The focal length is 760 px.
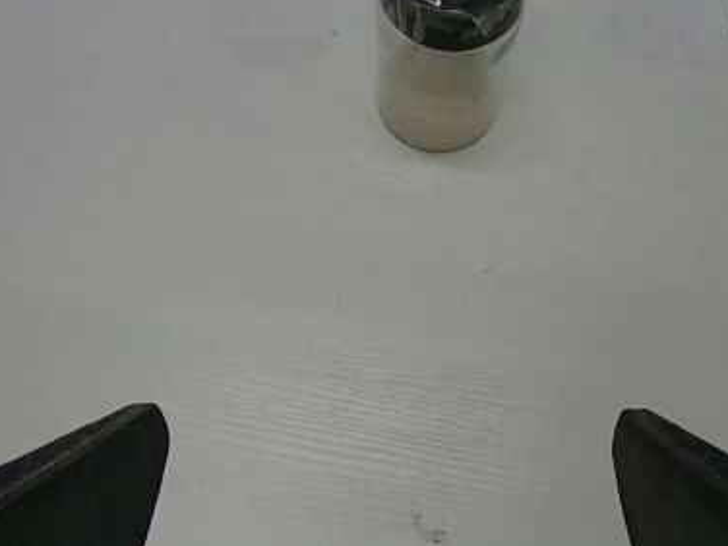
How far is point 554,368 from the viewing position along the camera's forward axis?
35.3cm

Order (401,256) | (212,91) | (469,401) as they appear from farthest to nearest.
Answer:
(212,91)
(401,256)
(469,401)

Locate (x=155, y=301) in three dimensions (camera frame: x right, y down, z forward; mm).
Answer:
(-98, 14, 368)

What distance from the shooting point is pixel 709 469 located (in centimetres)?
10.2

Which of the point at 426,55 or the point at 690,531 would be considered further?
the point at 426,55

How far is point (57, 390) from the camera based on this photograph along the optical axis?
354 millimetres

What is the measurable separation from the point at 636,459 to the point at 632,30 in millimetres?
347

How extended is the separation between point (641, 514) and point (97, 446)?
92mm

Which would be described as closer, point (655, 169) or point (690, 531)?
point (690, 531)

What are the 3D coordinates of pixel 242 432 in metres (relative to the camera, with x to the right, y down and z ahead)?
(-0.055, 0.073, 0.346)

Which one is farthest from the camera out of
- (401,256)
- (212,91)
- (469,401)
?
(212,91)

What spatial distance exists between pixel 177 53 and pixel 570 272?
23.5 cm

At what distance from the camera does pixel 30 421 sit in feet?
1.147

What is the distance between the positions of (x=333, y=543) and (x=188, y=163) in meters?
0.200

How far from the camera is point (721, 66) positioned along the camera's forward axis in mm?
411

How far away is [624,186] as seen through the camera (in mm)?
386

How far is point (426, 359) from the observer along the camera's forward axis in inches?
14.01

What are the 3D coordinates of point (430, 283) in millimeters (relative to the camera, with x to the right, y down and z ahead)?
(33, 6, 369)

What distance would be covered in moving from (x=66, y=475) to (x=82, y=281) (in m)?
0.282

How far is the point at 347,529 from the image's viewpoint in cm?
33.0

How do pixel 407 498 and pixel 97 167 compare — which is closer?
pixel 407 498

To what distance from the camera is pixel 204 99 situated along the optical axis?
1.330ft

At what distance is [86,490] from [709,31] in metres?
0.419
